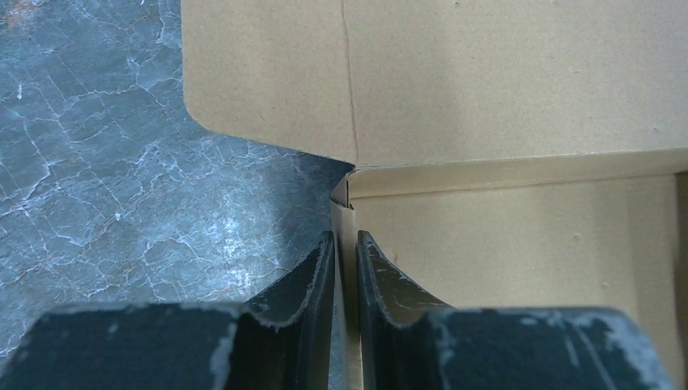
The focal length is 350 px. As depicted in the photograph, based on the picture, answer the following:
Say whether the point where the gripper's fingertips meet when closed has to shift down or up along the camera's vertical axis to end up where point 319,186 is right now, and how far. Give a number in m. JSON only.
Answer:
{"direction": "up", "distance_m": 0.024}

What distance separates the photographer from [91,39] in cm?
16.8

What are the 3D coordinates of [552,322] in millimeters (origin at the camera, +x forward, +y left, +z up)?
(32, -19, -12)

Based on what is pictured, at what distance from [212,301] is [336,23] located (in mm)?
144

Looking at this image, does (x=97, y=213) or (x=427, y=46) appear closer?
(x=427, y=46)

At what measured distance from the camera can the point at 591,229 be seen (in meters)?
0.213

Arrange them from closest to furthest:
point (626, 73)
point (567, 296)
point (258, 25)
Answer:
point (258, 25) < point (626, 73) < point (567, 296)

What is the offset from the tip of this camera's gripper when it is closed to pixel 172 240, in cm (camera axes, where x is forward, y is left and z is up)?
(2.6, 8.7, -0.4)

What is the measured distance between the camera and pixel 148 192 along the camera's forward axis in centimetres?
17.3

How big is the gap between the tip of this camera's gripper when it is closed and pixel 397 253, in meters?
0.054

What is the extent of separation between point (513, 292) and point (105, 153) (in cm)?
23.1

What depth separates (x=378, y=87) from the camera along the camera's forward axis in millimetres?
138

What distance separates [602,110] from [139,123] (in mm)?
214

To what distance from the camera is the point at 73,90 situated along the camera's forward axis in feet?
0.549

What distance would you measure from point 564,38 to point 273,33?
4.92 inches

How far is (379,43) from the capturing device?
0.140 m

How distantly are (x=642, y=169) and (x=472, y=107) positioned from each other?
0.150m

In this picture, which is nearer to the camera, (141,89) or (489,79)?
(489,79)

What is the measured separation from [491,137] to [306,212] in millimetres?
97

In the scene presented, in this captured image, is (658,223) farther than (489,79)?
Yes

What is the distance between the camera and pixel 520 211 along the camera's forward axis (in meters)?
0.206

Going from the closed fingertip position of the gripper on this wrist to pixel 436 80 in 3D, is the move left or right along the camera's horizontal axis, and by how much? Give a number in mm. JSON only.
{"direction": "right", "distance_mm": 37}

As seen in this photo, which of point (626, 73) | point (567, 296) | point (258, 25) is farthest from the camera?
point (567, 296)

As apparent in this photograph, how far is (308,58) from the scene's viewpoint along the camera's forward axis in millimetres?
135

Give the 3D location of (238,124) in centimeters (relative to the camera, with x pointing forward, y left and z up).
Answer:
(12.8, 4.1, 2.6)

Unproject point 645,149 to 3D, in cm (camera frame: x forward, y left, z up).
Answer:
(15.0, -12.8, 2.0)

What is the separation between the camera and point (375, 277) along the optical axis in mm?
93
